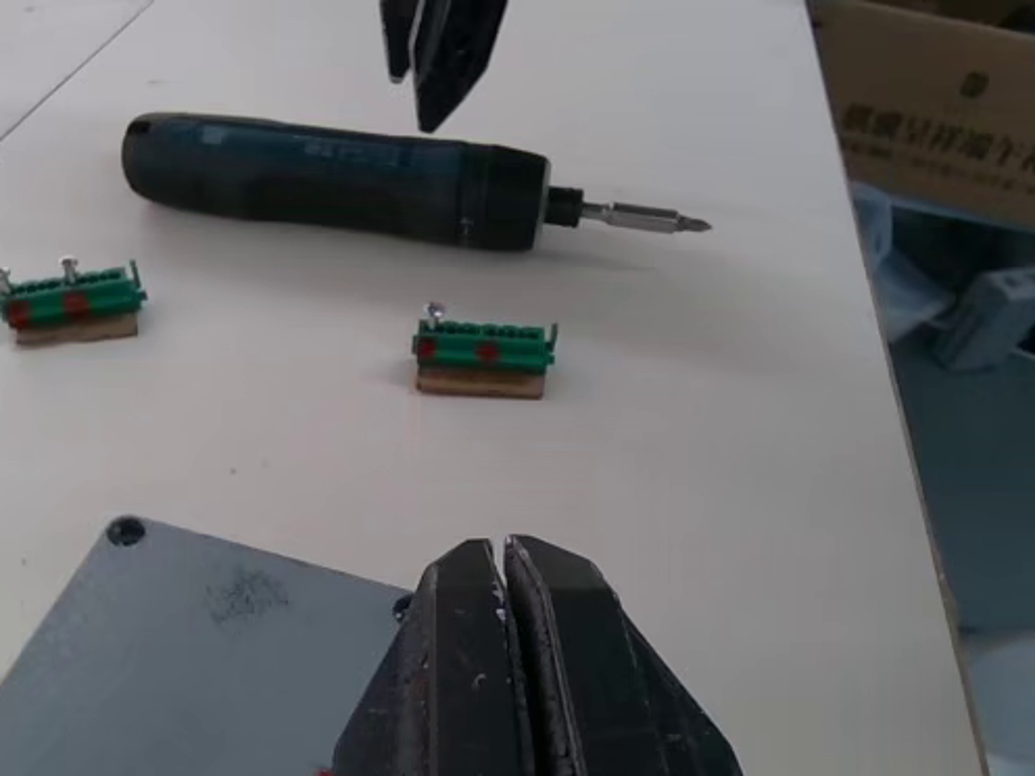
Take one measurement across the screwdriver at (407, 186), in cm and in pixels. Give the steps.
Physical size ≈ 23.5 cm
Opposite edges: (124, 152), (708, 224)
Size in the image = √((708 - 124)² + (224 - 152)²) = 588 px
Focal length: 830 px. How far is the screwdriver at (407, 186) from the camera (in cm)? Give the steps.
Distance = focal length × physical size / size in the image = 830 × 23.5 / 588 = 33.2 cm
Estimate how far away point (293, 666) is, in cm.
15.6
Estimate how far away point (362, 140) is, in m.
0.314
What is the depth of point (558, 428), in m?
0.277
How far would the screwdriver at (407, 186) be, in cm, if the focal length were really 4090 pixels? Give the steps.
Distance = focal length × physical size / size in the image = 4090 × 23.5 / 588 = 163.5 cm
